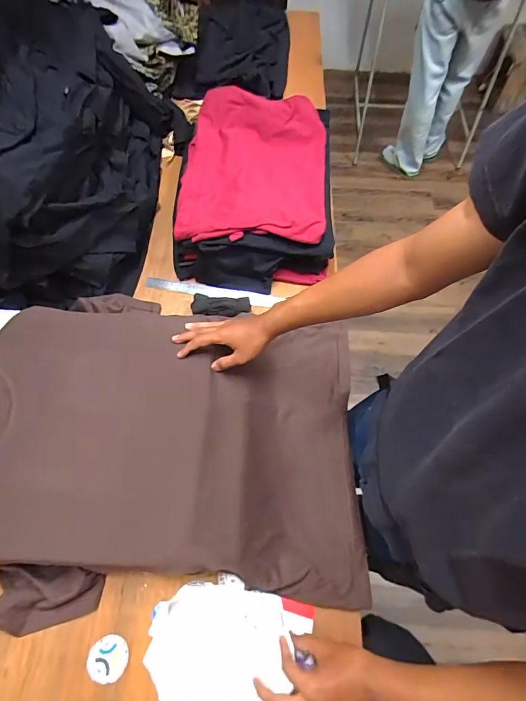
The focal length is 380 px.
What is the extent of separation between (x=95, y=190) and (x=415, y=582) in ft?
2.95

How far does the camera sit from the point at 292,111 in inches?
39.46

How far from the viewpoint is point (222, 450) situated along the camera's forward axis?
0.63 meters

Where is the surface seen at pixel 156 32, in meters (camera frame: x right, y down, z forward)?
(-0.288, -0.858, 1.038)

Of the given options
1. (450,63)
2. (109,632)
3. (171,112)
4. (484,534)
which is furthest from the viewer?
(450,63)

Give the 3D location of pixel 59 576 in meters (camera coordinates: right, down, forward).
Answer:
(-0.315, 0.350, 0.595)

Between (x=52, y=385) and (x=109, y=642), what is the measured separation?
1.338 ft

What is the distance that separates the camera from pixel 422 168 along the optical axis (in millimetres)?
2258

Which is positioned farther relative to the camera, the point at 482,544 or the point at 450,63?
the point at 450,63

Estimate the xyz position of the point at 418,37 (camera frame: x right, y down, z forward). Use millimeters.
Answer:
(684, -1371, 1685)

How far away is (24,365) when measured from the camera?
0.66m

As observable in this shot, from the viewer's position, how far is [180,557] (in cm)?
55.4

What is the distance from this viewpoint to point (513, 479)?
0.29 metres

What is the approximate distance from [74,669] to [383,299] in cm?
70.1

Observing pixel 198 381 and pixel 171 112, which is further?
pixel 171 112

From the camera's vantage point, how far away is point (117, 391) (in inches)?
25.21

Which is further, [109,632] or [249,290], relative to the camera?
[249,290]

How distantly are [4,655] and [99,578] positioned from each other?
162 mm

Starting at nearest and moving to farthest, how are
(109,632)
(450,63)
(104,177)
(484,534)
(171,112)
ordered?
(484,534) < (109,632) < (104,177) < (171,112) < (450,63)

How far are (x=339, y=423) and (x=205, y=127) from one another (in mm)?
816

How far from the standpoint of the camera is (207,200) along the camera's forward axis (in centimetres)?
87.8

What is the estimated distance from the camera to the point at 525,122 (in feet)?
0.98

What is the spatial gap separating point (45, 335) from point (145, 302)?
216 millimetres
